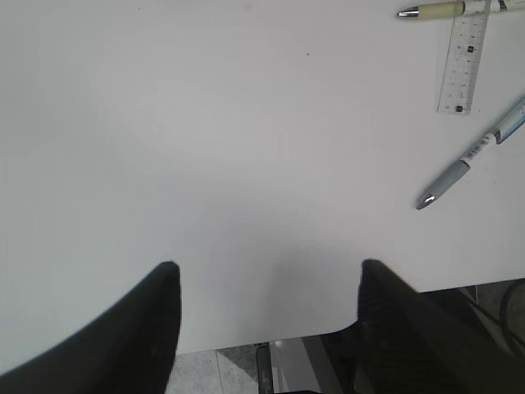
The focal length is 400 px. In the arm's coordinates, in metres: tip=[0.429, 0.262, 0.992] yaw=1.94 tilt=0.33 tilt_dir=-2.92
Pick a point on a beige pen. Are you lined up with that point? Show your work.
Beige pen: pixel (416, 12)
Spot straight below the gripper: (252, 210)
Offset right in the picture ≈ 0.135 m
Offset up in the picture ≈ 0.168 m
Picture right, in the arm's axes = (cos(yaw), sin(yaw)) = (cos(1.94), sin(1.94)) = (-0.361, 0.933)
Picture up, in the arm's axes = (-sin(yaw), cos(yaw)) = (-0.933, -0.361)
Move = offset right · picture right + offset up · picture up = 0.135 · (-0.361, 0.933) + 0.168 · (-0.933, -0.361) = (-0.205, 0.065) m
Target = tip + move = (0.429, 0.262) + (-0.205, 0.065) = (0.224, 0.327) m
Length of the move = √((-0.205)² + 0.065²) = 0.215 m
Lined up (within 0.02 m)? 0.215 ≥ 0.02, so no
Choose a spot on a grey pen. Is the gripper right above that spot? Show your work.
Grey pen: pixel (514, 119)
Spot straight below the gripper: (252, 210)
Offset right in the picture ≈ 0.224 m
Offset up in the picture ≈ 0.081 m
Picture right, in the arm's axes = (cos(yaw), sin(yaw)) = (cos(1.94), sin(1.94)) = (-0.361, 0.933)
Picture up, in the arm's axes = (-sin(yaw), cos(yaw)) = (-0.933, -0.361)
Move = offset right · picture right + offset up · picture up = 0.224 · (-0.361, 0.933) + 0.081 · (-0.933, -0.361) = (-0.156, 0.180) m
Target = tip + move = (0.429, 0.262) + (-0.156, 0.180) = (0.273, 0.442) m
Length of the move = √((-0.156)² + 0.180²) = 0.238 m
Lined up (within 0.02 m)? 0.238 ≥ 0.02, so no
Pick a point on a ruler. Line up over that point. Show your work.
Ruler: pixel (467, 36)
Spot straight below the gripper: (252, 210)
Offset right in the picture ≈ 0.184 m
Offset up in the picture ≈ 0.152 m
Picture right, in the arm's axes = (cos(yaw), sin(yaw)) = (cos(1.94), sin(1.94)) = (-0.361, 0.933)
Picture up, in the arm's axes = (-sin(yaw), cos(yaw)) = (-0.933, -0.361)
Move = offset right · picture right + offset up · picture up = 0.184 · (-0.361, 0.933) + 0.152 · (-0.933, -0.361) = (-0.208, 0.117) m
Target = tip + move = (0.429, 0.262) + (-0.208, 0.117) = (0.221, 0.379) m
Length of the move = √((-0.208)² + 0.117²) = 0.239 m
Lined up before the move (within 0.02 m)? 0.239 ≥ 0.02, so no
